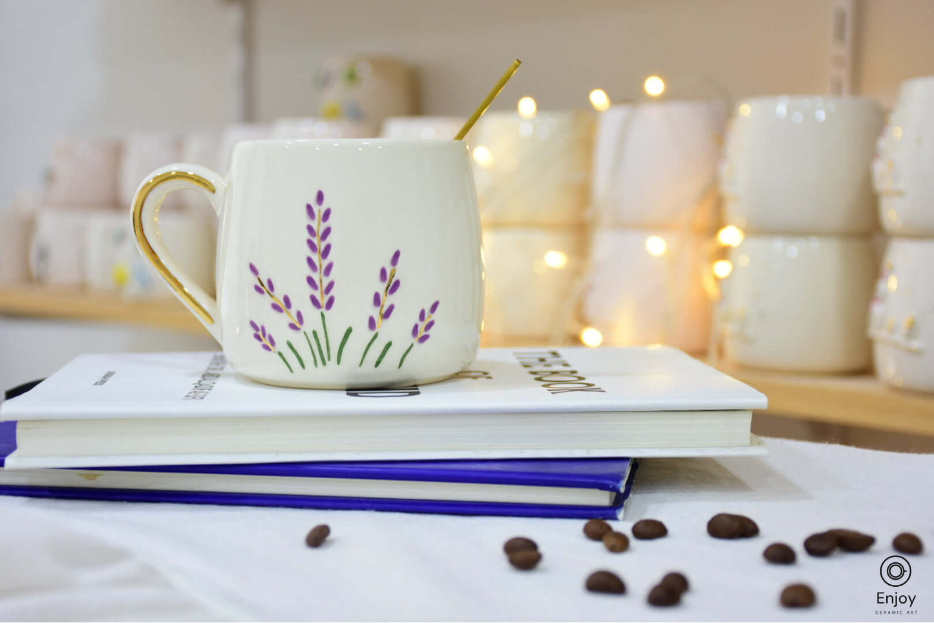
The white ceramic mug seen at (x=335, y=260) lies at roughly 0.460 m from the camera.
The gold mug handle lies at roughly 0.499 m from the camera.
The gold spoon lies at roughly 0.495 m from the camera.
The blurred ceramic jar seen at (x=797, y=303) lies at roughly 0.753 m from the camera.
Point (x=244, y=453) lies at roughly 0.440 m from the camera.
Point (x=334, y=309) lies at roughly 0.463 m from the camera.
